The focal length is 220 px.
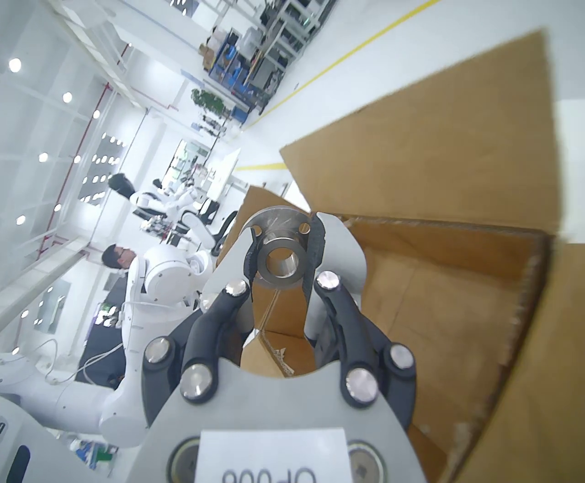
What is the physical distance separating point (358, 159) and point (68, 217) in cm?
868.9

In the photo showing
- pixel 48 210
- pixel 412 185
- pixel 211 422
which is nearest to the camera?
pixel 211 422

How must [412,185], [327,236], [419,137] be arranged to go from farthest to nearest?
[412,185], [419,137], [327,236]

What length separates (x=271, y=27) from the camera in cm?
392.9

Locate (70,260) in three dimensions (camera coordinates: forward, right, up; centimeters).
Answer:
(595.2, -605.8, -78.1)

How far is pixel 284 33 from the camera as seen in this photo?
3961 mm

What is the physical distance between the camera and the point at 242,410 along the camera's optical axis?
2.05 inches

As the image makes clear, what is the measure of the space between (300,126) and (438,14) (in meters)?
1.599

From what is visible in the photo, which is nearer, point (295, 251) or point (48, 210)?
point (295, 251)

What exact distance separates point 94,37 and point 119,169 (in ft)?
10.886

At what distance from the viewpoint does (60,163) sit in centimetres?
526.9

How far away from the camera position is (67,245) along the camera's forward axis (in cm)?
616.1

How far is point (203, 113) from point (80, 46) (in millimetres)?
2841

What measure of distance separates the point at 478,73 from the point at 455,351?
30.0 cm

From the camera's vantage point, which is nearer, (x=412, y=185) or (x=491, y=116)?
(x=491, y=116)

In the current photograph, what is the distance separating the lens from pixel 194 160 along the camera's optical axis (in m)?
6.608

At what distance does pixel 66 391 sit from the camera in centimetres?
39.6

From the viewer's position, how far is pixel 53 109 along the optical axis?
433.8 centimetres

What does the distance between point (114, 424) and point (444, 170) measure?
2.066 ft

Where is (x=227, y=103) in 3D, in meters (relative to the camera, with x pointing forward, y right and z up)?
(5.509, -1.446, 3.318)

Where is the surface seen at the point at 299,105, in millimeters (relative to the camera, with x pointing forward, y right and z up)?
(2987, 207, 1767)

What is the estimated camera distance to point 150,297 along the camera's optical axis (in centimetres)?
33.8

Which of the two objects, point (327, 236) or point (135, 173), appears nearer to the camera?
point (327, 236)
